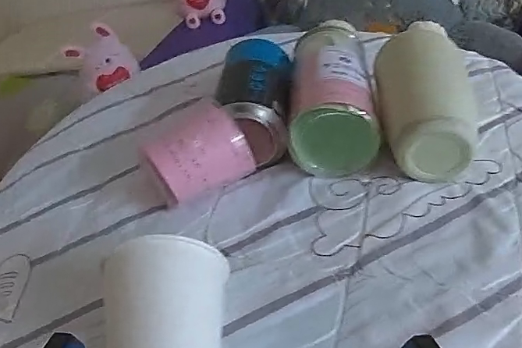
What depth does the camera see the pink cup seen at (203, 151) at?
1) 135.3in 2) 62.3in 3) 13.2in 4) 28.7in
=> 3)
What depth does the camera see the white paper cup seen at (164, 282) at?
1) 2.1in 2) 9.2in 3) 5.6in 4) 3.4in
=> 2)
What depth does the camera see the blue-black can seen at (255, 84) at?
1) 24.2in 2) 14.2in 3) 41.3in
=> 2)
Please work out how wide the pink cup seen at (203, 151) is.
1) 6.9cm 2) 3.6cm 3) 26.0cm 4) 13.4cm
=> 1)
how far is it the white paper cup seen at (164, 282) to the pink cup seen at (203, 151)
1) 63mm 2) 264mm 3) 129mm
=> 3)
